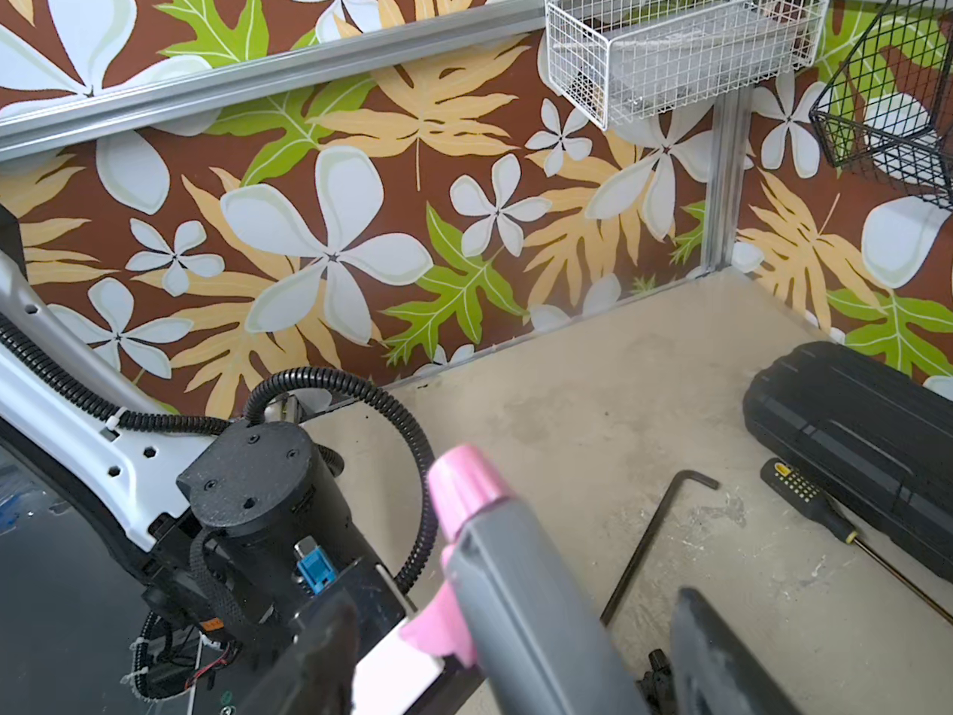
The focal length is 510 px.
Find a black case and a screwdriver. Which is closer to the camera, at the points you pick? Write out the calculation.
Black case: pixel (951, 485), depth ~ 43.5 cm
Screwdriver: pixel (786, 481), depth ~ 51.0 cm
Depths: 43.5 < 51.0
Closer to the camera: black case
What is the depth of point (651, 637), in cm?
44.7
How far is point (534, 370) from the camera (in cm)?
72.7
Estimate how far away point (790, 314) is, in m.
0.734
